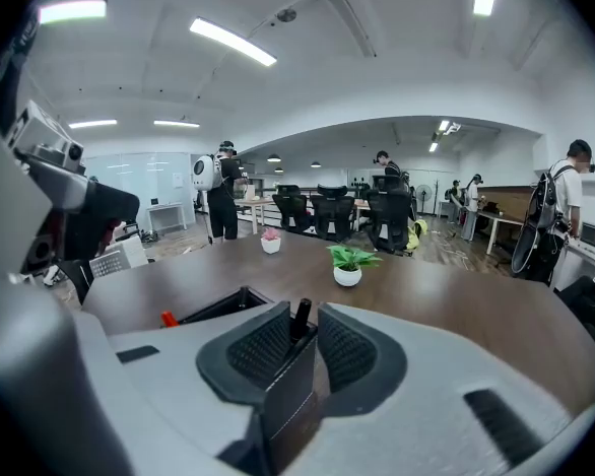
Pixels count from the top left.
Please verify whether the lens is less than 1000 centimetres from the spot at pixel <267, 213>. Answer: yes
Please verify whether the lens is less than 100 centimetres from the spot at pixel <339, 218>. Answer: no
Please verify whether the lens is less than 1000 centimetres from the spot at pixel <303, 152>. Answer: yes
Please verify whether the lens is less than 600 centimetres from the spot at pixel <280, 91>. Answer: yes
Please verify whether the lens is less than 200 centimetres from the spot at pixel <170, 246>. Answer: no
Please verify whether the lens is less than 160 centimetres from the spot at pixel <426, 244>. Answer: no
